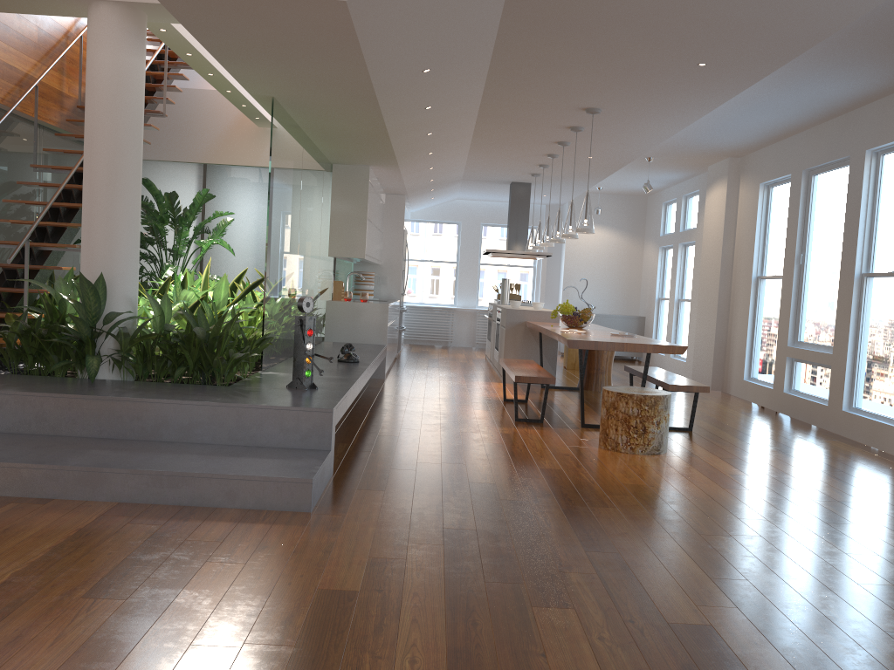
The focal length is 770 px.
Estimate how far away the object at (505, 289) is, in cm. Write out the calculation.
Opposite edges: (505, 277), (505, 305)
True size ~ 37.1 cm
Size in pixels = 305 - 277 = 28 px
Distance = focal length * true size / size in pixels = 770 * 37.1 / 28 = 1020.2 cm
